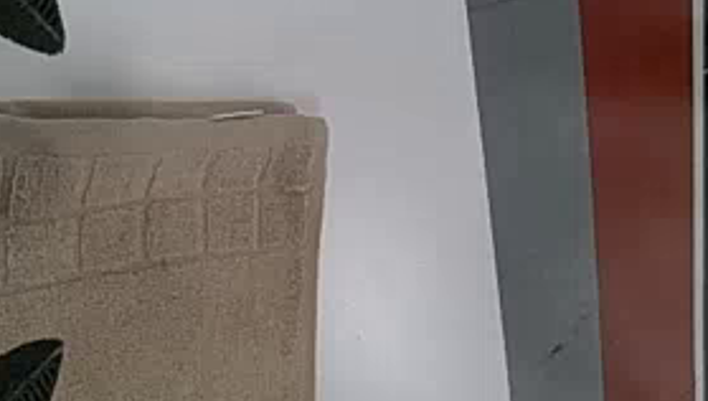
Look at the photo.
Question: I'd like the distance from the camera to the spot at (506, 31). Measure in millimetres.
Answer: 1708 mm

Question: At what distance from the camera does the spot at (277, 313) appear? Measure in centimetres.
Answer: 28.9 cm

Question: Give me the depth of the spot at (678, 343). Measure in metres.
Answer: 2.806 m

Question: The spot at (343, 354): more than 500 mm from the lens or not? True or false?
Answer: false

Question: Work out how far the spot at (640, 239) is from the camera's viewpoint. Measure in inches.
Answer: 95.5 in

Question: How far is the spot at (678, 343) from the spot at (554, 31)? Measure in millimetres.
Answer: 1779 mm

